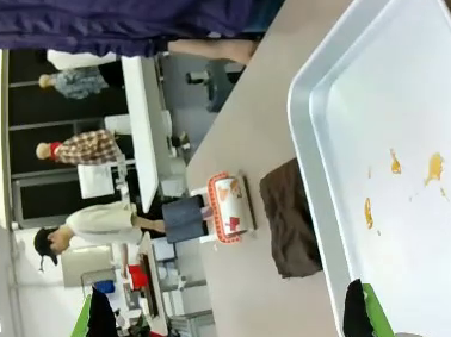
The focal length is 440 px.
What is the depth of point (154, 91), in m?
2.242
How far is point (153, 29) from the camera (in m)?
0.722
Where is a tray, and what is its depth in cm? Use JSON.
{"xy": [397, 136], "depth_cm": 39.9}
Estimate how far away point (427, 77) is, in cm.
34.7
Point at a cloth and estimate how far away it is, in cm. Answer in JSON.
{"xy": [280, 188], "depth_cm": 65.4}
